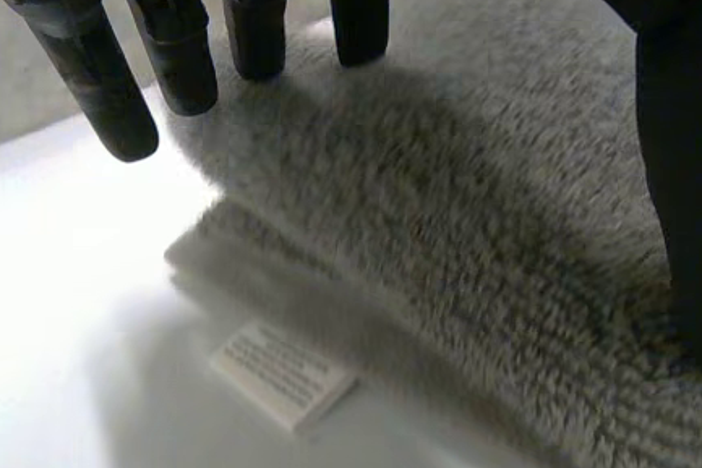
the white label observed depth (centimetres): 36.0
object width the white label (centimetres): 4.4
